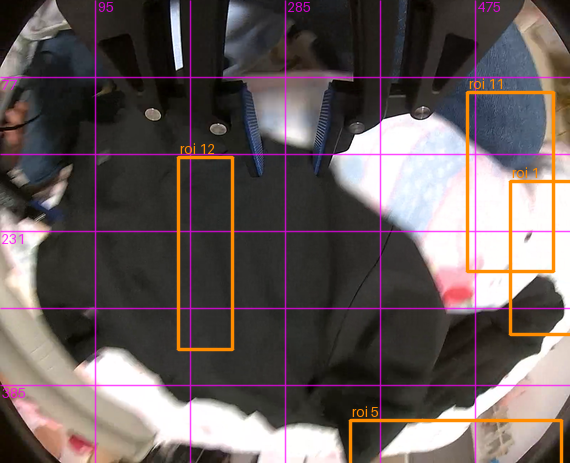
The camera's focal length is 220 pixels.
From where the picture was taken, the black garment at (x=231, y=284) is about 17 cm away.
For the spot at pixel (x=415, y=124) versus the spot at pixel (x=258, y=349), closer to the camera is the spot at pixel (x=415, y=124).
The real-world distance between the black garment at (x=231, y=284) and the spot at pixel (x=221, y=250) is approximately 3 cm.
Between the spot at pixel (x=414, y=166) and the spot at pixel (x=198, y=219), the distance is 18 cm.
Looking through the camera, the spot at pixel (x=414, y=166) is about 16 cm away.
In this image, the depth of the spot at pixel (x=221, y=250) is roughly 16 cm.
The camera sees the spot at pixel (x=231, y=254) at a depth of 16 cm.
